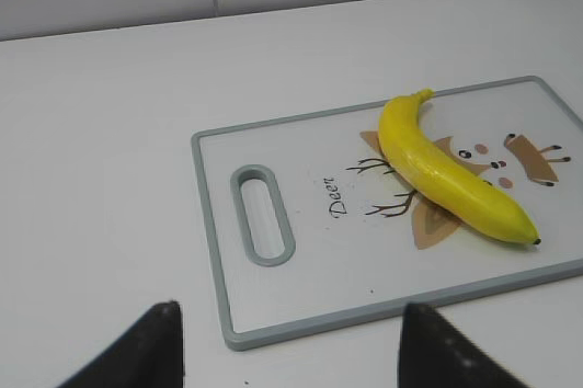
range to the banana from gripper tips - 13.5 inches
